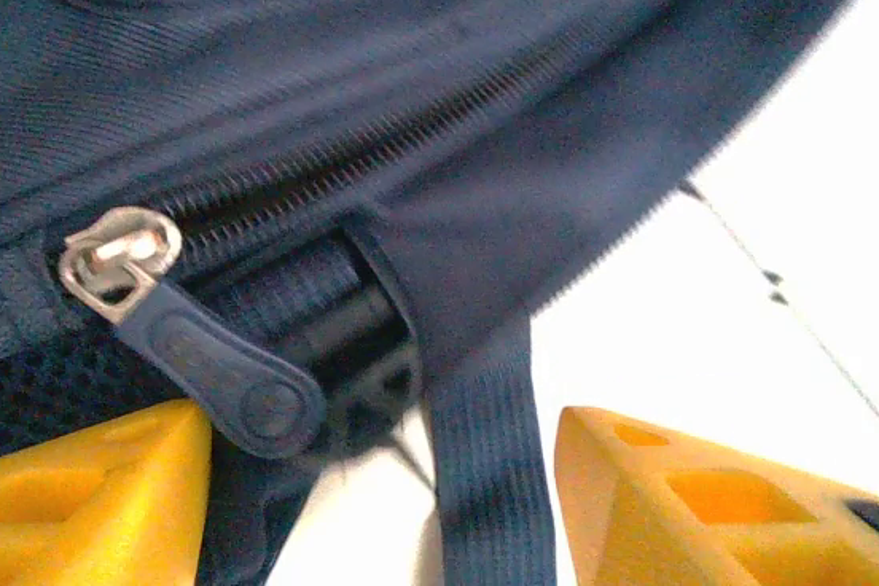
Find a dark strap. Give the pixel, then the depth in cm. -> x=481, y=459, 13cm
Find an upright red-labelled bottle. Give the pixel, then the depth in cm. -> Not in view.
